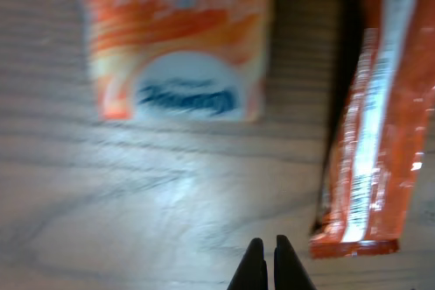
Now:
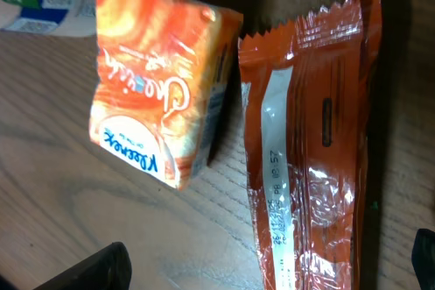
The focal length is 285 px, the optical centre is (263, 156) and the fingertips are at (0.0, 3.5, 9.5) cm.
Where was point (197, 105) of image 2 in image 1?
[266, 3]
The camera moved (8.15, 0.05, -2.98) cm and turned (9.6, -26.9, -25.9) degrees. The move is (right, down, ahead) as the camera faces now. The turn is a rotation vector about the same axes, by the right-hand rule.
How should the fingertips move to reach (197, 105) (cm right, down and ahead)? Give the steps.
Match in image 1: (266, 3)
Lens distortion: small
With the camera's turn undone = (266, 3) rotated by (-9.6, 26.9, 25.9) degrees = (469, 88)
Shift in x = 469 - 197 = 272 px
Pixels from centre = 469 - 263 = 206 px
Depth = (focal length × move right - pixels from centre × move ahead) / shift = (285 × 8.15 - 206 × (-2.98)) / 272 = (2322.75 - (-613.88)) / 272 = 2936.63 / 272 = 10.8 cm
Right of the camera = (x - centre x) × depth / focal length = (197 - 263) × 10.8 / 285 = -2.5 cm
Down from the camera = (y - centre y) × depth / focal length = (105 - 156) × 10.8 / 285 = -1.9 cm
Offset = (right, down, depth) - fingertips = (-2.5, -1.9, 10.8) - (0.0, 3.5, 9.5) = (-2.5, -5.4, 1.3) cm
Between the fingers? no
